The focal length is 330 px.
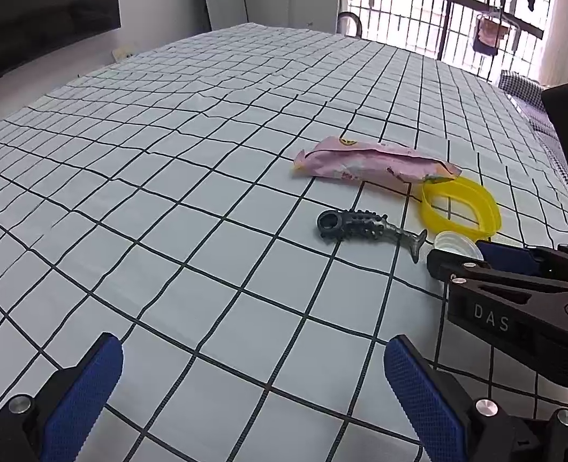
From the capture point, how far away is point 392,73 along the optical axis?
0.559 metres

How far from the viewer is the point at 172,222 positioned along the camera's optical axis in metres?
0.215

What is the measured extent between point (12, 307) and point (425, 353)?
24.8 centimetres

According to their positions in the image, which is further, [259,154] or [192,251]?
[259,154]

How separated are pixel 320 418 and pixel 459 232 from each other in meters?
0.164

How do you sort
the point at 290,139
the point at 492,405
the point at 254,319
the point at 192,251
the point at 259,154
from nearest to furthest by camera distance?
the point at 492,405 → the point at 254,319 → the point at 192,251 → the point at 259,154 → the point at 290,139

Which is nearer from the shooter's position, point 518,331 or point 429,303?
point 518,331

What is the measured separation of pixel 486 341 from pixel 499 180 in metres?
0.266

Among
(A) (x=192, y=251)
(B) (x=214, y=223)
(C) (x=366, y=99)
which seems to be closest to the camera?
(A) (x=192, y=251)

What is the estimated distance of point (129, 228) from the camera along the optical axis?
0.681ft

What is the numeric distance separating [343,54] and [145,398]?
702 mm

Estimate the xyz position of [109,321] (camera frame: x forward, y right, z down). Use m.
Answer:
(0.154, -0.094, 0.049)

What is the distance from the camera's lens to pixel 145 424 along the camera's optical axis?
118mm

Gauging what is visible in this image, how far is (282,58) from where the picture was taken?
55.4cm

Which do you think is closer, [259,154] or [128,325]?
[128,325]

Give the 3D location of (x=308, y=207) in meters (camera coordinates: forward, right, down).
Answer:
(0.238, 0.018, -0.017)

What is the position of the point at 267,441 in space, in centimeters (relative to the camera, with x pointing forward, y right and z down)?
(12.0, -0.5, 9.0)

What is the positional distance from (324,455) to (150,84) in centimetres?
49.8

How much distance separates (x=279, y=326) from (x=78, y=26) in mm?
1519

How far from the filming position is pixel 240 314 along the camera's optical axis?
16.8 cm

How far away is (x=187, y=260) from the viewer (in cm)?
19.2

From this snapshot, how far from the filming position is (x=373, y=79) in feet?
1.674

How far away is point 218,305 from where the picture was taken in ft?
0.559
